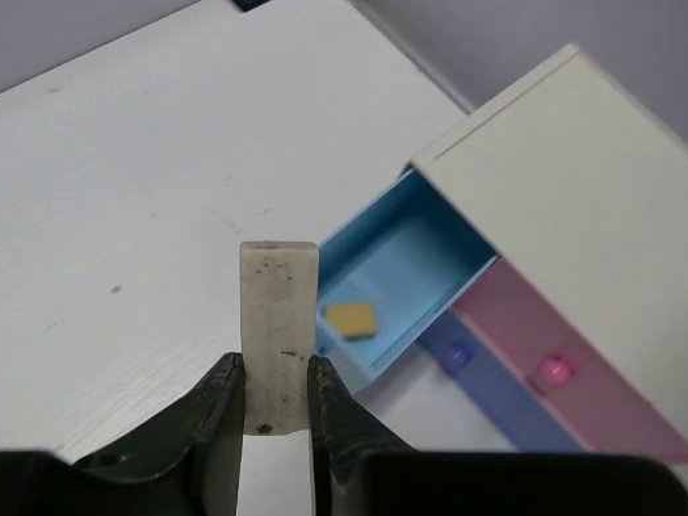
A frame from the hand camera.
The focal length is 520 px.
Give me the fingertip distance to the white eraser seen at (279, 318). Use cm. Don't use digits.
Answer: Two centimetres
